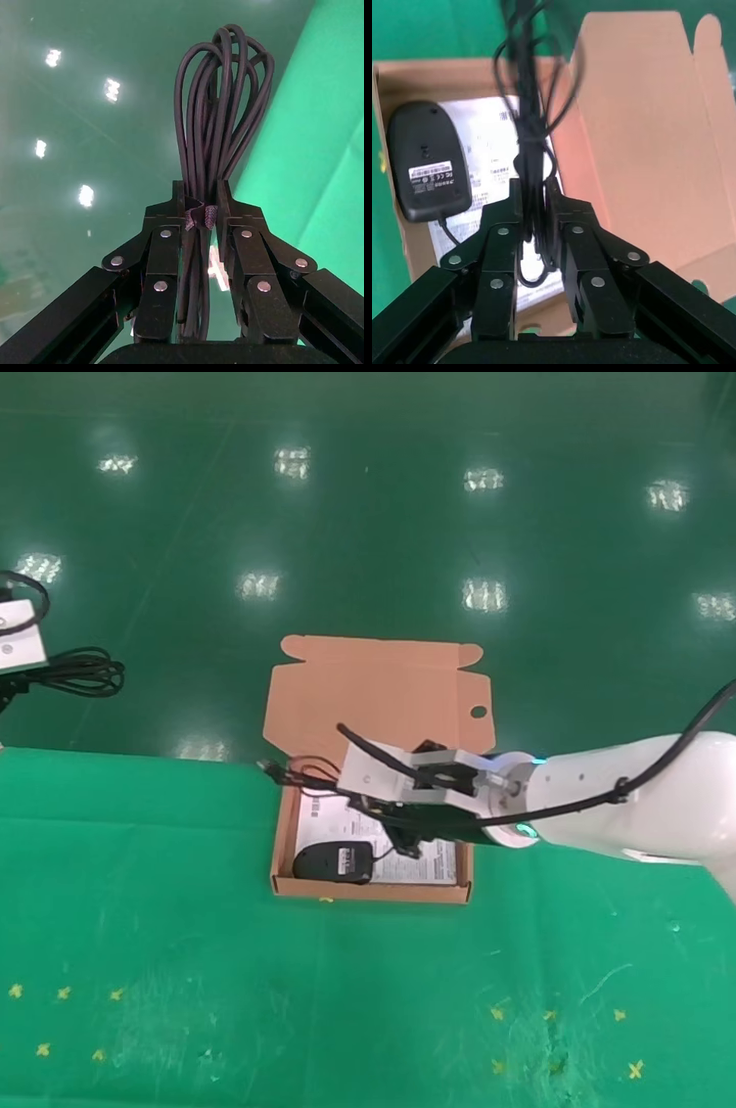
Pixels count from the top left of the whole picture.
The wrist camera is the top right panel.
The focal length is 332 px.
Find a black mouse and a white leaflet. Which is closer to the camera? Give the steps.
Black mouse: pixel (427, 161), depth ~ 26.5 cm
White leaflet: pixel (494, 143), depth ~ 33.3 cm
Compare the depths: 26.5 < 33.3
Closer: black mouse
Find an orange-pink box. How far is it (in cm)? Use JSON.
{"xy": [440, 69], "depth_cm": 27.6}
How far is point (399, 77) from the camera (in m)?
0.261
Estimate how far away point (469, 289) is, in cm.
9.9
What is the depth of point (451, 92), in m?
0.310
